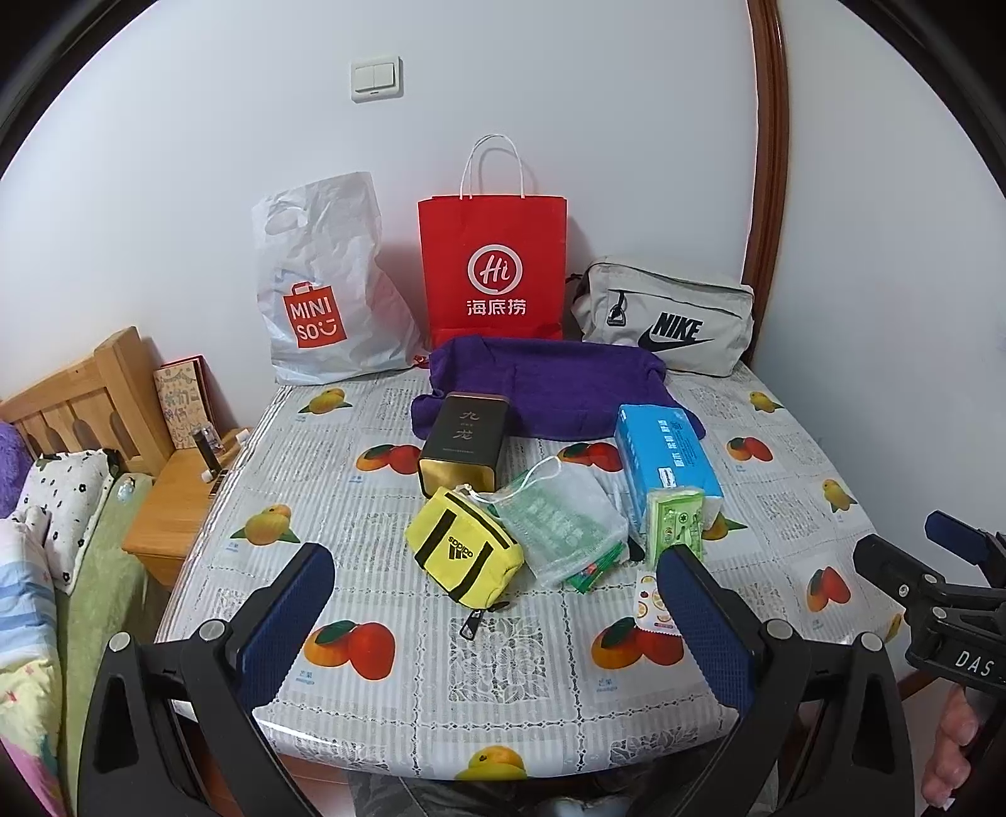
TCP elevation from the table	203 millimeters
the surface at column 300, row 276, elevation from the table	196 millimeters
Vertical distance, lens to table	313 millimeters
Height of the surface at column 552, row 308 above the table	91 millimeters
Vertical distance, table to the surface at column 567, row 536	43 millimeters
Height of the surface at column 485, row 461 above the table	58 millimeters
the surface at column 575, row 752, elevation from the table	0 millimeters
